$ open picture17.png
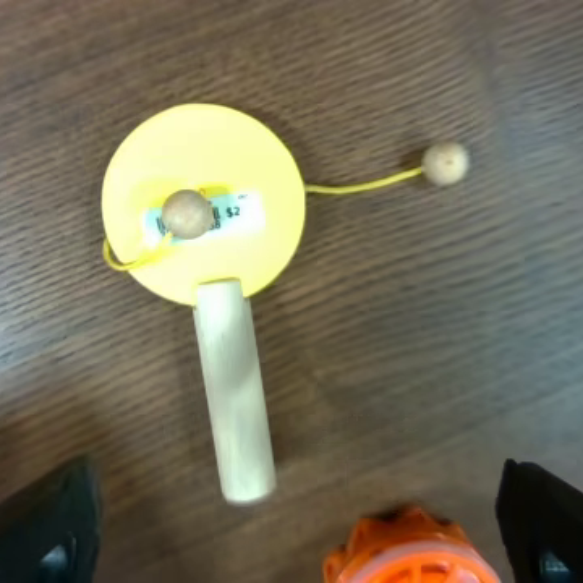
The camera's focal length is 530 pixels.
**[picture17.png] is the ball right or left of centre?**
left

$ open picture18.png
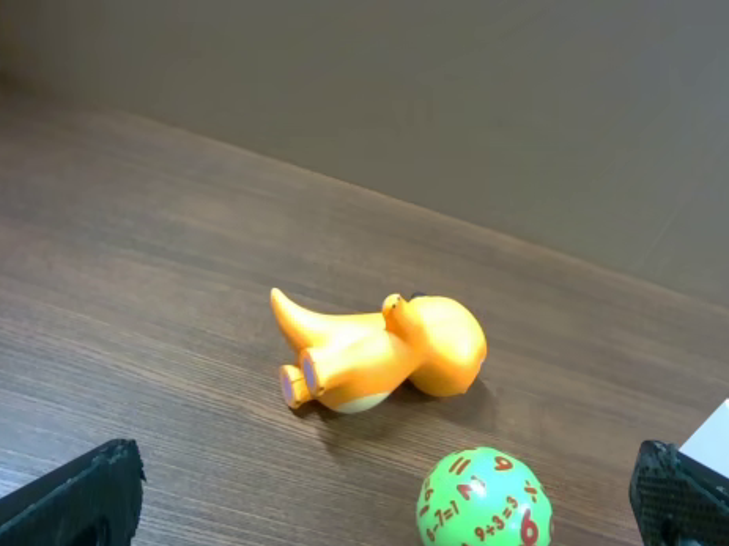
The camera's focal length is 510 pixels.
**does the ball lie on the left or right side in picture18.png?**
right

